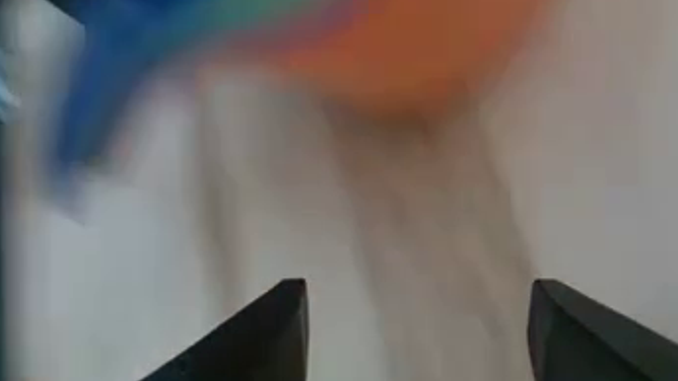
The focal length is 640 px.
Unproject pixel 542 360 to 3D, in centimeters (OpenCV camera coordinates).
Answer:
(3.1, 2.6, 9.5)

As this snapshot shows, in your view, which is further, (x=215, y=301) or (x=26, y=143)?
(x=26, y=143)

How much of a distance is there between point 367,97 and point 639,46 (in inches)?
2.62

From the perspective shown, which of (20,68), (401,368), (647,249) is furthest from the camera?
(20,68)

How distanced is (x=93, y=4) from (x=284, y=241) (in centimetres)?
8.2

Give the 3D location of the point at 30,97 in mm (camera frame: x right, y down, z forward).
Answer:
(-149, -45, 316)

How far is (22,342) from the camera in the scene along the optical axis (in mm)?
271

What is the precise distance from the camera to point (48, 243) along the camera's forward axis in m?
0.28

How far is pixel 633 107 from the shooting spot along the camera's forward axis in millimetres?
134

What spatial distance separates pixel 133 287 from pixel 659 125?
18.1 cm

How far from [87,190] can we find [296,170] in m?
0.12

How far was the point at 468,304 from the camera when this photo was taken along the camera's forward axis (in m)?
0.15

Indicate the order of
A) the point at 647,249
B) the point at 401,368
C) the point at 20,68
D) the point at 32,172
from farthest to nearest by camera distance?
the point at 20,68, the point at 32,172, the point at 401,368, the point at 647,249

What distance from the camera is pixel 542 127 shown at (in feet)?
0.48

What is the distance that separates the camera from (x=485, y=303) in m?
0.15

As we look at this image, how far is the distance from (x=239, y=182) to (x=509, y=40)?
9.7cm

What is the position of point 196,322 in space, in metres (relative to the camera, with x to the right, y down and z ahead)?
(-0.046, 0.043, 0.208)

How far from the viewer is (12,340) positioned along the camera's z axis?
0.28 meters

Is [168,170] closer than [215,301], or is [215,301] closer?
[215,301]

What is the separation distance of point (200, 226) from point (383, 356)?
0.09 m

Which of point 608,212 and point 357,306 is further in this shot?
point 357,306

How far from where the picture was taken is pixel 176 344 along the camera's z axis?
211 millimetres

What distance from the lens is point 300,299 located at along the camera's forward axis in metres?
0.10
